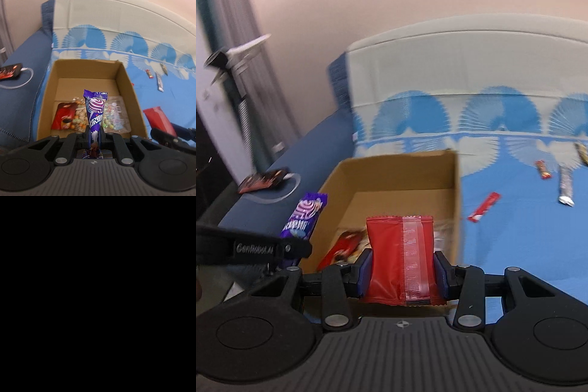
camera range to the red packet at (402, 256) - 13 cm
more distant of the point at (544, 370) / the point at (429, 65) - the point at (429, 65)
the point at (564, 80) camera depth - 48 cm
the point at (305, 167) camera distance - 56 cm
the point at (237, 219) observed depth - 41 cm
